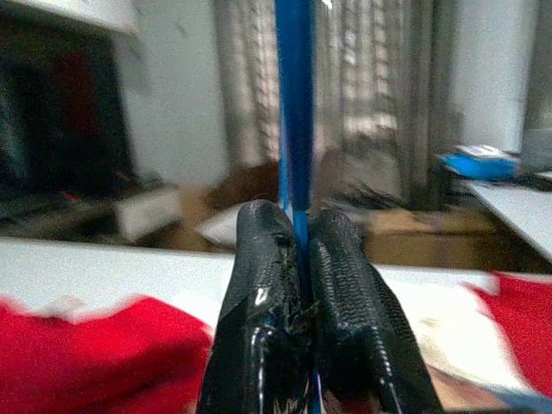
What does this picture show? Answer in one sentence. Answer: A black two-fingered gripper is in front of a long blue object, with a white table, red cloth and a blurry room behind it.
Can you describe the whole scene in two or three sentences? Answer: Two black gripper fingers reach up from the bottom of the view, with a long, upright blue object between them. Red fabric lies on the left and right of a white surface. The blurry background has patterned curtains, a pale wall and some brown objects that look like boxes.
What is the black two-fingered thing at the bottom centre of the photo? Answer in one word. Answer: Gripper
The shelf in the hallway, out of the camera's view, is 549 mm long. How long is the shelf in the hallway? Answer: The hallway shelf is 549 mm long.
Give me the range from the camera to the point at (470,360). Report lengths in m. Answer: 0.356 metres
